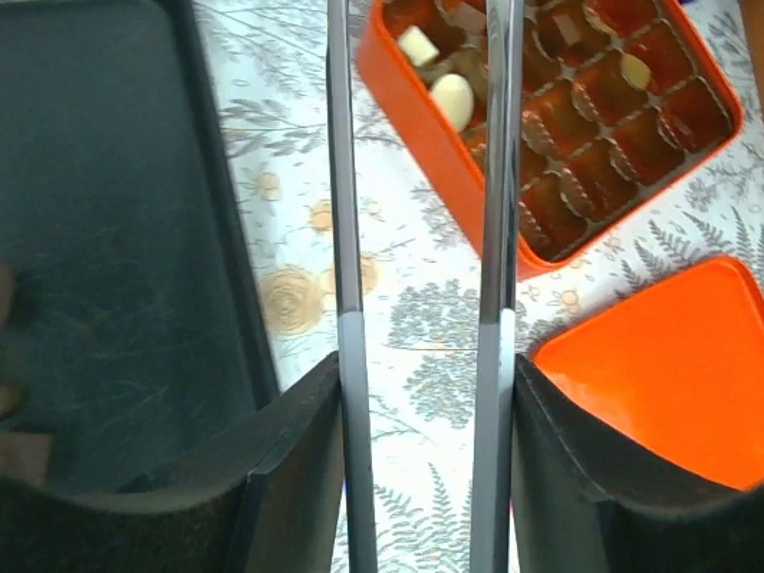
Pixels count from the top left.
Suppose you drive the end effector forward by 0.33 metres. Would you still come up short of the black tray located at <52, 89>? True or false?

false

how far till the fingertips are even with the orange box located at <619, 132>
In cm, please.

24

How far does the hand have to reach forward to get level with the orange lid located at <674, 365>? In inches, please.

6

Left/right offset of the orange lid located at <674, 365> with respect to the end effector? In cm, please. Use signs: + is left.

-16

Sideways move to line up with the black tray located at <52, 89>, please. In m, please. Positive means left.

0.21

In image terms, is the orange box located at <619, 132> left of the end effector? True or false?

false

